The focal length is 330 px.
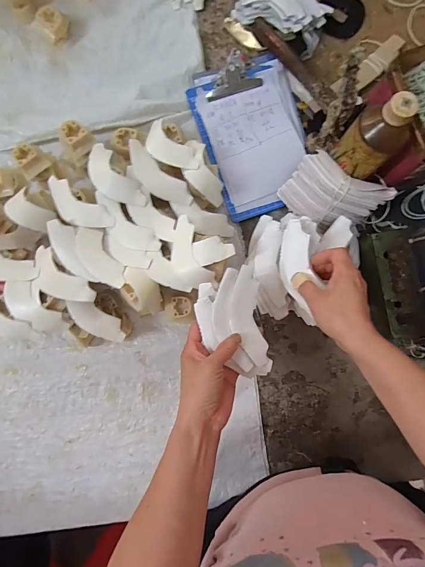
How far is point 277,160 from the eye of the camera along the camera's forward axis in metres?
0.521

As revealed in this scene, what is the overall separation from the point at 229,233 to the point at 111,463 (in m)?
0.391

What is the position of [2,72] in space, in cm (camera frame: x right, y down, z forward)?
(-35.3, -35.5, 57.3)

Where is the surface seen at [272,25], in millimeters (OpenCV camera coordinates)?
(98, -422, 552)

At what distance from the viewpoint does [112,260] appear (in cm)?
45.2

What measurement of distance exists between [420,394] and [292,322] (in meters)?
0.238

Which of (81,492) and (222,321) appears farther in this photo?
(81,492)

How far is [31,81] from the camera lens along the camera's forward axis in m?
0.569

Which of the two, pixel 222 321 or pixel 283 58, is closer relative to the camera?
pixel 222 321

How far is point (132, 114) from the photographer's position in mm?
537

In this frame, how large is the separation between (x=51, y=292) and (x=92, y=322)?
0.212ft

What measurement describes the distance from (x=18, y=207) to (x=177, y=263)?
234mm

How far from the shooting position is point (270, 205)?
520 mm

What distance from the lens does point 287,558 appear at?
0.216 meters

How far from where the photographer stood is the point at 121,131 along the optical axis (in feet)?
1.574

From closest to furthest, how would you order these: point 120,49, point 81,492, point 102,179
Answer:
point 102,179 → point 81,492 → point 120,49

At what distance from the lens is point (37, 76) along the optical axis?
1.867 feet

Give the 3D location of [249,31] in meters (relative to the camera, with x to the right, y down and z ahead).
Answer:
(0.063, -0.425, 0.569)

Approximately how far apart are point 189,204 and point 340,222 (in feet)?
0.700

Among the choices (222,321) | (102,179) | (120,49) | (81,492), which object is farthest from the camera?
(120,49)

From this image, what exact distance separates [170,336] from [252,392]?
0.153 metres

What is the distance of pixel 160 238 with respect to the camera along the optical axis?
1.499 feet
